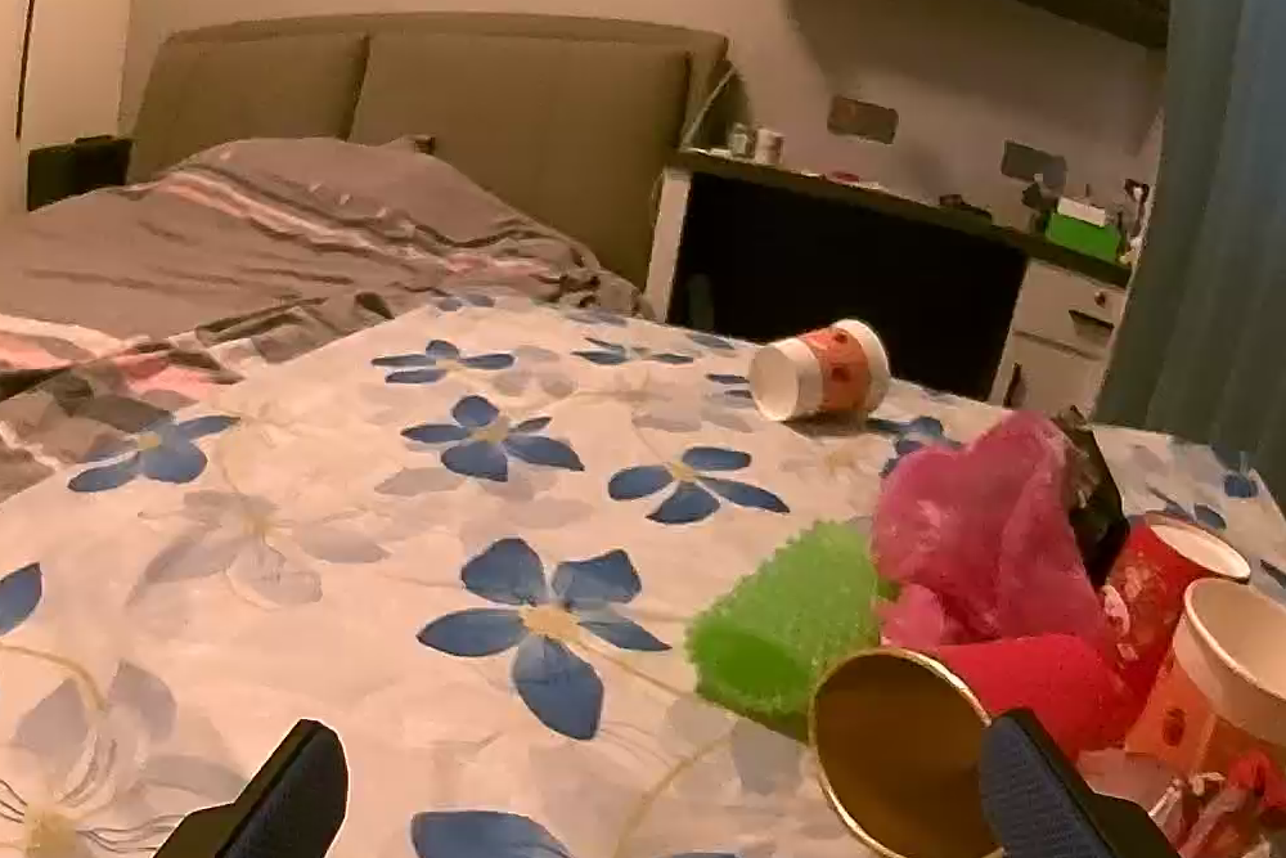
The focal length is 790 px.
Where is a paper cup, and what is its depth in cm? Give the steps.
Pixel: (826, 372)
Endpoints: (753, 399), (887, 356)
Apparent span = sqrt((887 - 753)^2 + (399 - 356)^2) = 141 px
Actual span: about 10.3 cm
Depth = focal length * actual span / apparent span = 790 * 10.3 / 141 = 57.7 cm
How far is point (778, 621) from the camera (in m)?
0.268
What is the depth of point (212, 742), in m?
0.205
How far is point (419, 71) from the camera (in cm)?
176.7
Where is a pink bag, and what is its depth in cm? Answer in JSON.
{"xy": [976, 546], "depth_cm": 28.0}
